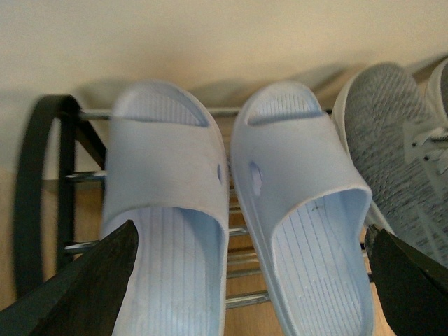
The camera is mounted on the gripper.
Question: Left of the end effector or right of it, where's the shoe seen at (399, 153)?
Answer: right

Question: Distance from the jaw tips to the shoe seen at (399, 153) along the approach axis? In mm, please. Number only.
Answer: 127

